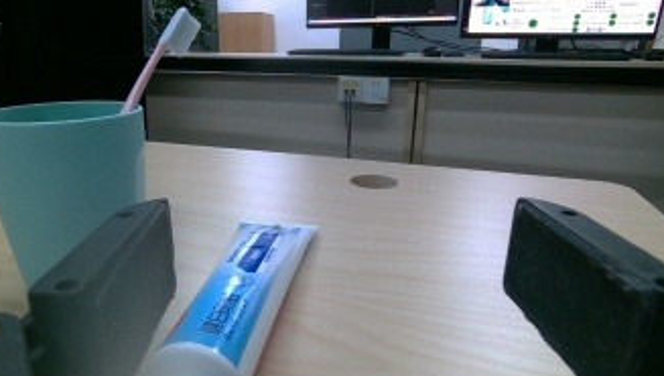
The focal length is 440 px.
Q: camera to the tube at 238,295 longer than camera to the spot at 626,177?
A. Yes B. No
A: B.
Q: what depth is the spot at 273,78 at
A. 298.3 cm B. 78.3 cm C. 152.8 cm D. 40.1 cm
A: C.
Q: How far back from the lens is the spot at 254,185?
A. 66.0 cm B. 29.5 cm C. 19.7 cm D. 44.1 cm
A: D.
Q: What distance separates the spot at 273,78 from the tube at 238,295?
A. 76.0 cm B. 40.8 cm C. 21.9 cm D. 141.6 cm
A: D.
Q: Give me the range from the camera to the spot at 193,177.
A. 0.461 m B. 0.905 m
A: A.
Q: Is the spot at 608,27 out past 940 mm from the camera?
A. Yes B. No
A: A.
